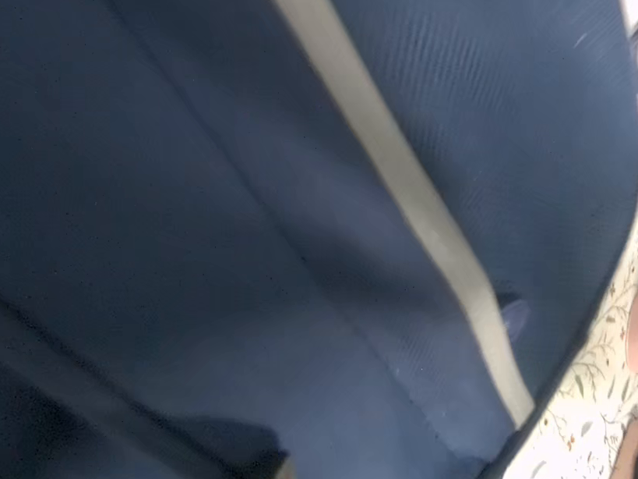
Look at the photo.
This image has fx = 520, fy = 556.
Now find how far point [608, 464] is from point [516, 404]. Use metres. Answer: Taking depth into account, point [516, 404] and point [608, 464] are 0.469 metres apart.
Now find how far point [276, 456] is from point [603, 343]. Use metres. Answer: Taking depth into account, point [603, 343] and point [276, 456] are 0.471 metres apart.
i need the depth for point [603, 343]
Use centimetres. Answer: Along the camera's viewing axis, point [603, 343] is 47.3 centimetres out.
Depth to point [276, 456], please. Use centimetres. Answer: From the viewpoint of this photo, point [276, 456] is 10.0 centimetres away.
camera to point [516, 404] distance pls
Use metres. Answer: The distance from the camera to point [516, 404] is 0.150 metres.
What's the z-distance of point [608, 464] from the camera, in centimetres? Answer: Relative to the camera, point [608, 464] sits at a depth of 51.3 centimetres.
